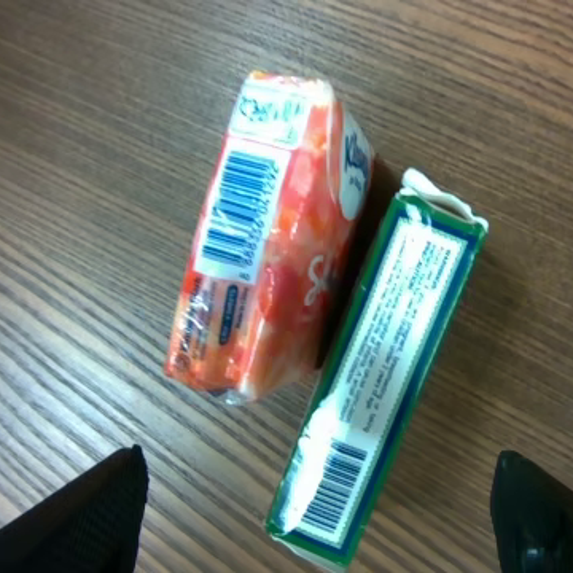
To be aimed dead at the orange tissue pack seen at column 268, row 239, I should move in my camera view up.
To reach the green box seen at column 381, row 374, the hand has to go right.
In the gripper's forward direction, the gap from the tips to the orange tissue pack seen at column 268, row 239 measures 3.6 centimetres.
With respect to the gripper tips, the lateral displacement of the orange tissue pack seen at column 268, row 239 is 1.1 centimetres left.
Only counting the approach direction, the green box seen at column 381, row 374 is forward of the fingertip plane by 3.5 centimetres.
